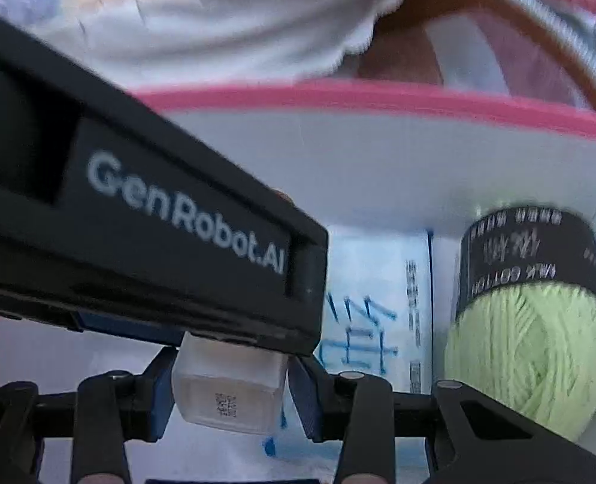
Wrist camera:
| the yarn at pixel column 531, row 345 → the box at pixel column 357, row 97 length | 12.0 centimetres |
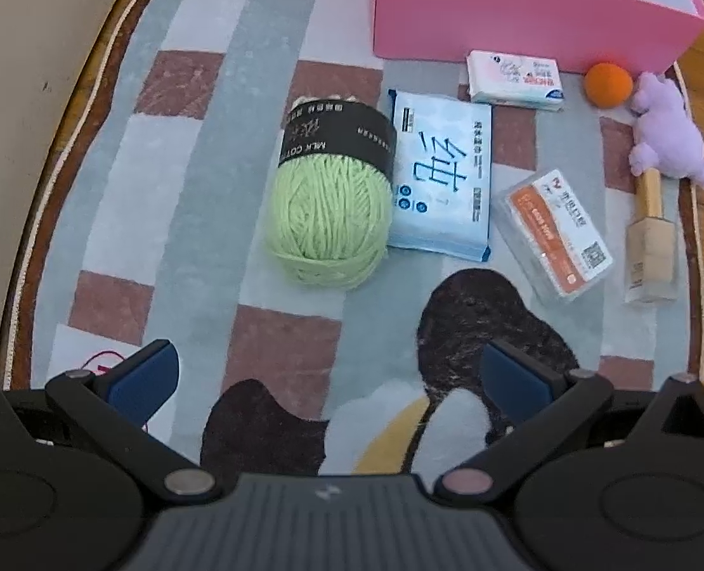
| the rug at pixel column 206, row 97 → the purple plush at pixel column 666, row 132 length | 38.3 centimetres |
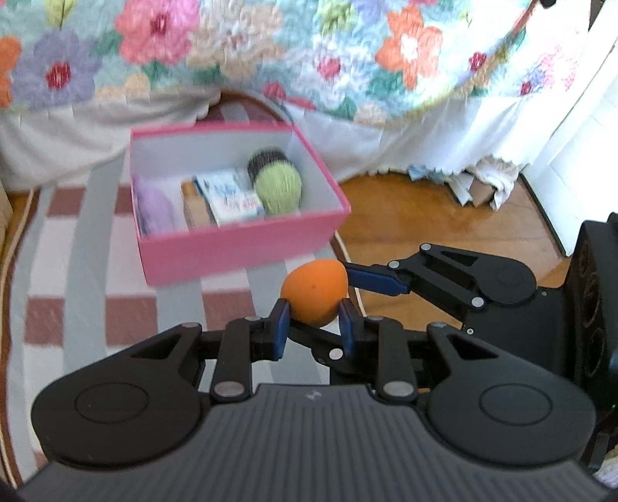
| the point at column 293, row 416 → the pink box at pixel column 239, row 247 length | 31.0 centimetres |
